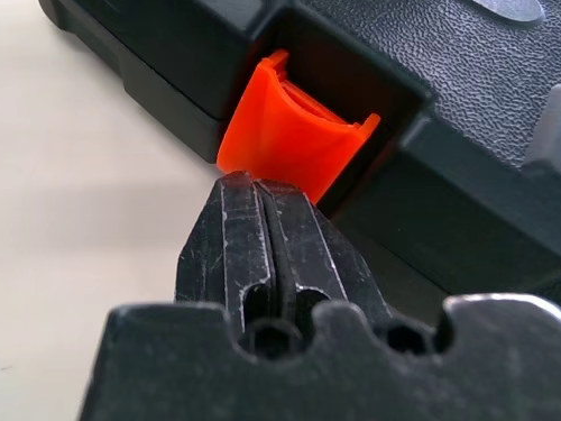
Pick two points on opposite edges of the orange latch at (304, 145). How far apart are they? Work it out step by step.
True span: about 2.7 cm
Opposite edges: (239, 101), (341, 171)
Apparent span = sqrt((341 - 239)^2 + (171 - 101)^2) = 124 px
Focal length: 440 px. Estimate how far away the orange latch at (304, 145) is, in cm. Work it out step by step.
Distance = focal length * true span / apparent span = 440 * 2.7 / 124 = 9.6 cm
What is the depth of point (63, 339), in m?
0.11
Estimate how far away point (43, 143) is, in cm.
13.9
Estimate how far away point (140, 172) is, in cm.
14.0
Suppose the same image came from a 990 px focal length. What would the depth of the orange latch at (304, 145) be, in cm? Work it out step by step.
Distance = focal length * true span / apparent span = 990 * 2.7 / 124 = 21.6 cm
